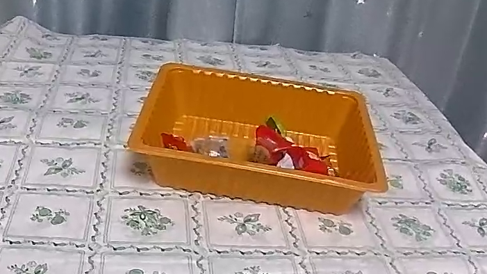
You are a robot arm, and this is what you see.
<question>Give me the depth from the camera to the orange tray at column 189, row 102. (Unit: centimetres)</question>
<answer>Looks like 69 cm.</answer>
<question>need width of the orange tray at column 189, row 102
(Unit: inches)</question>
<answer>Just about 11 in.</answer>
